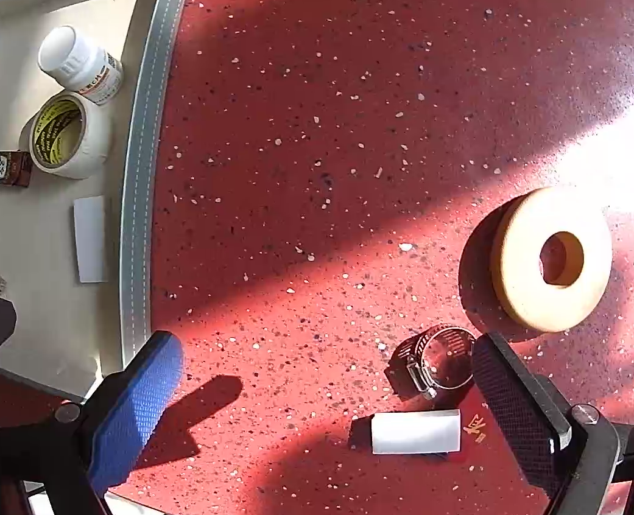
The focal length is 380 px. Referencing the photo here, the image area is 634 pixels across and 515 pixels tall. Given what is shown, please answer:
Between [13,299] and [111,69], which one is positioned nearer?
[111,69]

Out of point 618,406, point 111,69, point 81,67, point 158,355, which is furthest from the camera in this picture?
point 618,406

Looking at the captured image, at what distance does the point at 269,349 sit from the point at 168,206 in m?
0.100

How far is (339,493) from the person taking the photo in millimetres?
210

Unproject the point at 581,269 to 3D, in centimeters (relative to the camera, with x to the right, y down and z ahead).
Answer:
(15.3, 1.0, 17.9)

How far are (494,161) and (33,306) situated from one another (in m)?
0.313

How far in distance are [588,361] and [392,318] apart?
5.75 inches

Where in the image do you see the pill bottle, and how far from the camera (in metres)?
(78,63), 0.146 metres

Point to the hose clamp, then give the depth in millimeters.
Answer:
(436,364), 202 millimeters

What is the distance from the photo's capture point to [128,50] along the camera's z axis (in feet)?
0.630

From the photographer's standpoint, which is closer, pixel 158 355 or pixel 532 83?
pixel 158 355

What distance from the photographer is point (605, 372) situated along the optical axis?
0.198 meters

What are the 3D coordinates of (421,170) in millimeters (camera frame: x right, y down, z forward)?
(57, -47, 195)

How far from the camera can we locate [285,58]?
19.4cm

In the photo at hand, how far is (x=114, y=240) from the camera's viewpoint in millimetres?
198

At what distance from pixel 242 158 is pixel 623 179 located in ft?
0.820

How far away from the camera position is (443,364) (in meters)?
0.202

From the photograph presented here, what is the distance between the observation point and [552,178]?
191mm

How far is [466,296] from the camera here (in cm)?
19.9
